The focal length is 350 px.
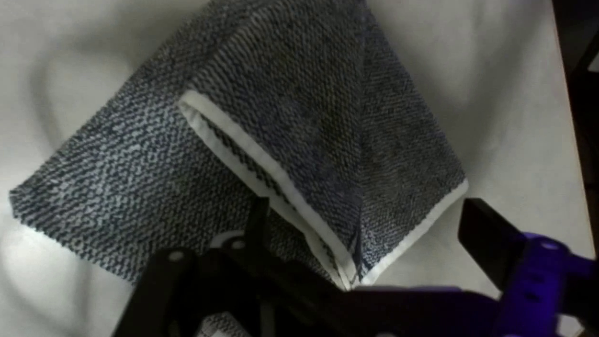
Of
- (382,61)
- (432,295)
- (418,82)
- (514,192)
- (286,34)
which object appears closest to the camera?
(432,295)

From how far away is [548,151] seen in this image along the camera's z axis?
0.39 meters

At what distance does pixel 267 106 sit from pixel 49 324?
16.7 cm

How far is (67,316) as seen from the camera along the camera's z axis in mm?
194

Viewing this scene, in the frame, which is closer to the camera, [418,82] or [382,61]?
[382,61]

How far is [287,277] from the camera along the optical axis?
9.1 cm

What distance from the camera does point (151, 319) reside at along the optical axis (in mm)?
83

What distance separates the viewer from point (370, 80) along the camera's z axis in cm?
23.2

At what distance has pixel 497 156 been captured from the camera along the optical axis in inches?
13.85

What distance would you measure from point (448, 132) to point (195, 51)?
0.792ft

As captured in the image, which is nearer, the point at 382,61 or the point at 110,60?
the point at 110,60

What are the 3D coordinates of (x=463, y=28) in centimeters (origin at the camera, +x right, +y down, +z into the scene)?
(14.8, -12.7, 31.8)

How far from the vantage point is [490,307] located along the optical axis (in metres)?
0.09

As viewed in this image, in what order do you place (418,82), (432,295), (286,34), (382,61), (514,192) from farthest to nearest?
(514,192) → (418,82) → (382,61) → (286,34) → (432,295)

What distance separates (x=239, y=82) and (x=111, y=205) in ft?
0.26

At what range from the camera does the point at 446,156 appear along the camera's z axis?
0.873ft

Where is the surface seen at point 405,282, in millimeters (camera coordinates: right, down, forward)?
(95, 103, 315)

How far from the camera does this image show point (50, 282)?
0.19 meters

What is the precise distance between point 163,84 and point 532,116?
372 millimetres

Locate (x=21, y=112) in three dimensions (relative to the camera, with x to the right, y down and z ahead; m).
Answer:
(-0.141, -0.028, 0.180)

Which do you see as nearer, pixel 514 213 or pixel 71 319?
pixel 71 319

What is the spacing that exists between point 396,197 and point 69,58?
8.31 inches

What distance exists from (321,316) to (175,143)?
0.12 m
